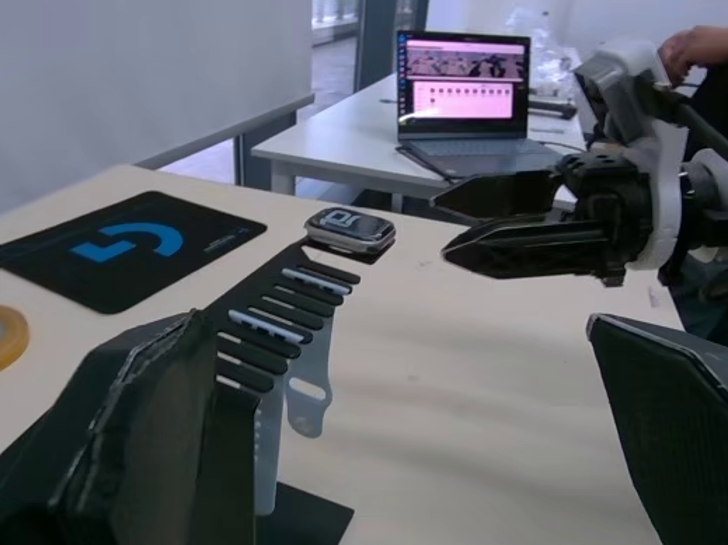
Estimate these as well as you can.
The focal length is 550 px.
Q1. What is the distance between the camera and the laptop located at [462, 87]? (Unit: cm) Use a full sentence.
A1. The laptop located at [462, 87] has a depth from the camera of 122.2 centimeters.

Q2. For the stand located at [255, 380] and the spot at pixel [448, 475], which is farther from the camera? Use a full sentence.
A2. In terms of distance to the camera, between the stand located at [255, 380] and the spot at pixel [448, 475] the larger belongs to the spot at pixel [448, 475].

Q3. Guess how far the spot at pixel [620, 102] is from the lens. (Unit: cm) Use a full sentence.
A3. The camera is separated from the spot at pixel [620, 102] by 27.4 centimeters.

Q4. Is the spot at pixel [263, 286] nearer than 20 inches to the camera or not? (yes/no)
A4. Yes

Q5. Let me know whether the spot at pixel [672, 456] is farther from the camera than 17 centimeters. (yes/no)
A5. No

